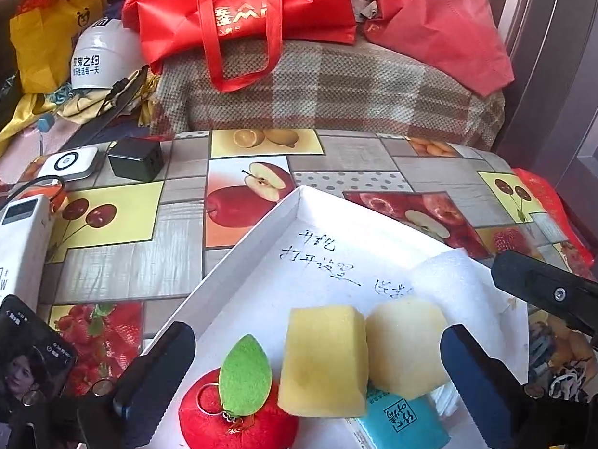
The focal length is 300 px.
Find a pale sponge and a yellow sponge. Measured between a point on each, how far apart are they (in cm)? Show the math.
Pale sponge: pixel (406, 346), depth ≈ 16.4 cm
Yellow sponge: pixel (324, 361), depth ≈ 14.3 cm
Difference in the image plane ≈ 4.9 cm
Depth difference = 16.4 - 14.3 = 2.1 cm
Distance = √(difference in the image plane² + depth difference²) = √(4.9² + 2.1²) = 5.3 cm
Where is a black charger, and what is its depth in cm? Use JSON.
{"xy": [136, 158], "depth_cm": 28.7}
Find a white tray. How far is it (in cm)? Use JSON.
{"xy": [244, 245], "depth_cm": 22.5}
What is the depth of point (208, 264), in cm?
25.1
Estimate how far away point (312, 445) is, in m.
0.163
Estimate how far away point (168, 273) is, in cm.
23.7
